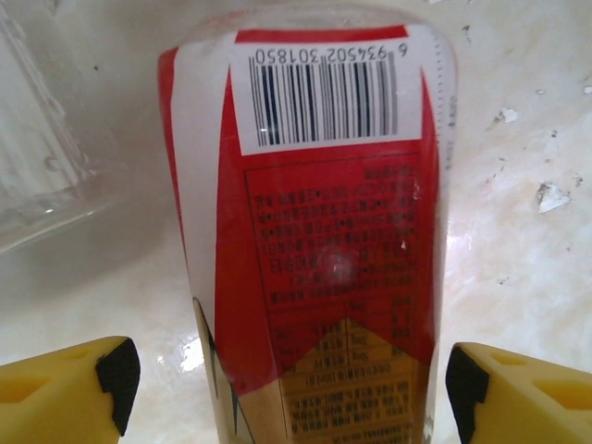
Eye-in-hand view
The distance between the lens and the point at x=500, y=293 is 16.0 cm.
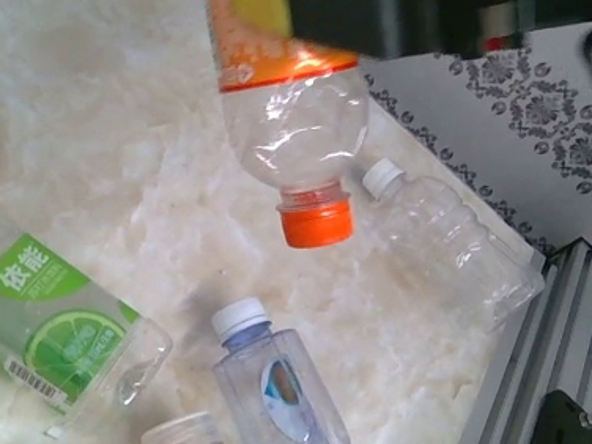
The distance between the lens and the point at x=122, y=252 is 38.9 cm.
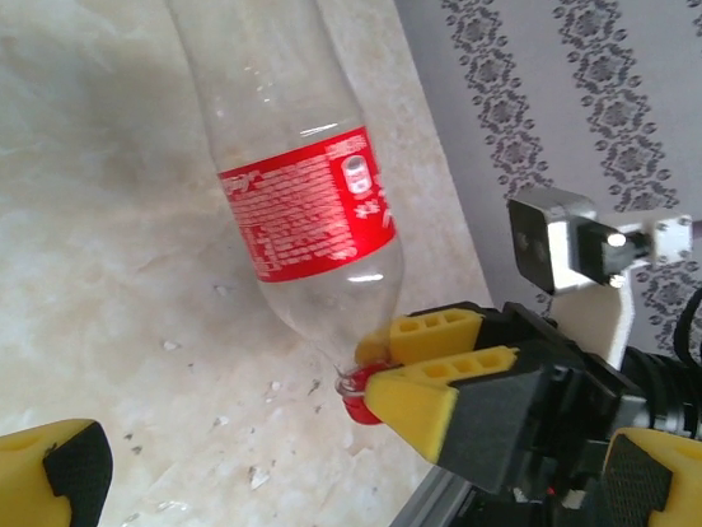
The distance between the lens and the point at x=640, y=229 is 20.1 cm.
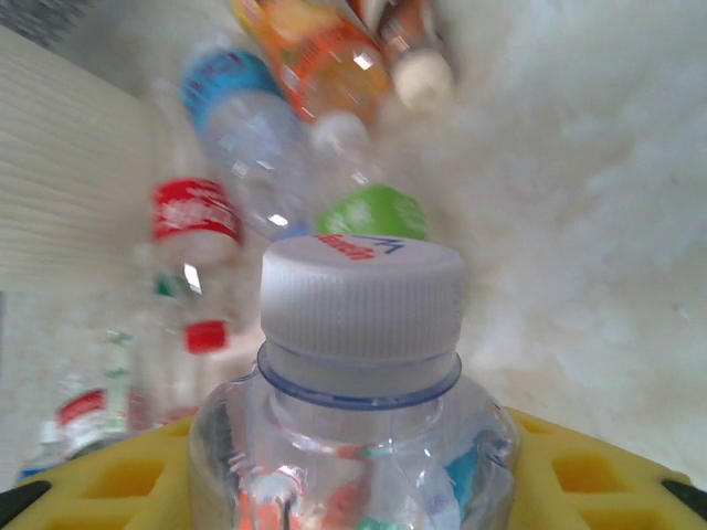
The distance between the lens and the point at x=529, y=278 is 22.2 cm.
